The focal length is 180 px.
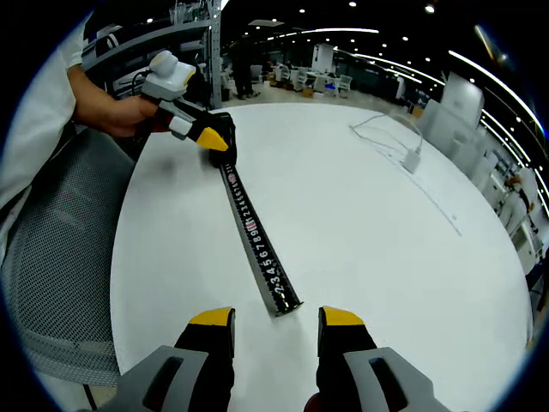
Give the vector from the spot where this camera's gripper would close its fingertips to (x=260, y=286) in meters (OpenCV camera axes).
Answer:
(-0.020, 0.004, 0.040)

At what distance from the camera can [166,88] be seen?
0.545 ft

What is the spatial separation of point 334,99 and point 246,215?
13.210 feet

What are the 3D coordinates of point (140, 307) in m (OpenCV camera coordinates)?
(-0.144, 0.094, 0.133)

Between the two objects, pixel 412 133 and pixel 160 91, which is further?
pixel 412 133

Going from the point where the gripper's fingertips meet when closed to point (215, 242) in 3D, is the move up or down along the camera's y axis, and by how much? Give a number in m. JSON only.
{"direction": "up", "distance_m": 0.035}

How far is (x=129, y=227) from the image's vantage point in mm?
195

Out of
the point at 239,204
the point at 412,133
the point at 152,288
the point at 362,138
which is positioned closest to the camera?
the point at 152,288

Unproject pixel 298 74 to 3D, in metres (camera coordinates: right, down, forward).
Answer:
(0.458, -3.043, 2.942)

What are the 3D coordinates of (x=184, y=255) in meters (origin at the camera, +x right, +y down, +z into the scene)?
(-0.102, 0.041, 0.179)

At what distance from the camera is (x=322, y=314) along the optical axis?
9.3 cm

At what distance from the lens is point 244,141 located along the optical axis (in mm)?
345

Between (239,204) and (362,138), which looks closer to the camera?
(239,204)

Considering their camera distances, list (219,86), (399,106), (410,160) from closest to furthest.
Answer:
(410,160)
(219,86)
(399,106)

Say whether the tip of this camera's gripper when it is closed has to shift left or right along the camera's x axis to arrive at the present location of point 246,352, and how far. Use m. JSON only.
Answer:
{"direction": "left", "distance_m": 0.030}

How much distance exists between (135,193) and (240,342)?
28.0cm

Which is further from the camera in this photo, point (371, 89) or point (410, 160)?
point (371, 89)

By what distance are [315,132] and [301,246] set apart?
12.14 inches

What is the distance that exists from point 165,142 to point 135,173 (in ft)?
0.48

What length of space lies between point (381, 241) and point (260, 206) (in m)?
0.16

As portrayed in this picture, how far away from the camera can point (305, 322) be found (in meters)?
0.14

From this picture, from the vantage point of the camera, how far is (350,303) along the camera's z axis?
0.16m

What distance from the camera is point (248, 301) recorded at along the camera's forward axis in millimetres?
155

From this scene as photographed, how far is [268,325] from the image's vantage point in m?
0.14

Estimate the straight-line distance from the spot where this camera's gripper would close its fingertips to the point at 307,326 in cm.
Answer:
4.7

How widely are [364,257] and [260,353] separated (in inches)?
5.93

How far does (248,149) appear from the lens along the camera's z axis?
32.0 centimetres
